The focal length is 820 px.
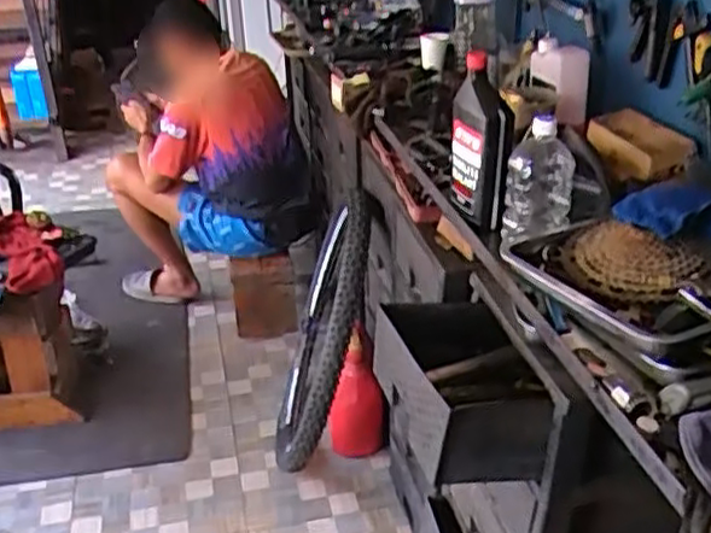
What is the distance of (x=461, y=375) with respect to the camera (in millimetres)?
1272

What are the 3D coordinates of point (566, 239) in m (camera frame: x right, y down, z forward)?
(0.268, -0.035, 1.035)

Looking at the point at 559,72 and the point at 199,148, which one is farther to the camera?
the point at 199,148

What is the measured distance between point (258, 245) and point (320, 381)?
82.4 cm

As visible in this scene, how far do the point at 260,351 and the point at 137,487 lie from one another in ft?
1.88

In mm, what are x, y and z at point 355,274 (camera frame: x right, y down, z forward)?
(0, 16, 1683)

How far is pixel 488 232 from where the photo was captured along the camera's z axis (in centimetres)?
124.2

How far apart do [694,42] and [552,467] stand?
0.64m

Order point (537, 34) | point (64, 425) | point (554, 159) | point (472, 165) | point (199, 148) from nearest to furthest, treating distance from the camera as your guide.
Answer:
point (554, 159)
point (472, 165)
point (537, 34)
point (64, 425)
point (199, 148)

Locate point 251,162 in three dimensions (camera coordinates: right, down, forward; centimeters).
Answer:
(-29.9, -30.1, 235.3)

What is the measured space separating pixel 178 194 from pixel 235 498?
945mm

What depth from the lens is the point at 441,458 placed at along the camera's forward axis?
110.3 centimetres

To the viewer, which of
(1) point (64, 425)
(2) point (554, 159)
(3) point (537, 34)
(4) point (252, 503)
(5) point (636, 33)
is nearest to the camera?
(2) point (554, 159)

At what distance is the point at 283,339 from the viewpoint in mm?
2480

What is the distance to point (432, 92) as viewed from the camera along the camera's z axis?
1.52m

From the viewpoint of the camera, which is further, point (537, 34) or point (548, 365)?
point (537, 34)

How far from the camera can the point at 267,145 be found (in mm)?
2328

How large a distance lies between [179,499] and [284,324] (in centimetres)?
69.0

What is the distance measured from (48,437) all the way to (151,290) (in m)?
0.66

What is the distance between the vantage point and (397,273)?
1.66 metres

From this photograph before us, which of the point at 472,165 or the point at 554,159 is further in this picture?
the point at 472,165

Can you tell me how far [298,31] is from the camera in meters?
2.55

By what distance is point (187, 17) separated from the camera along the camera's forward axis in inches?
83.73
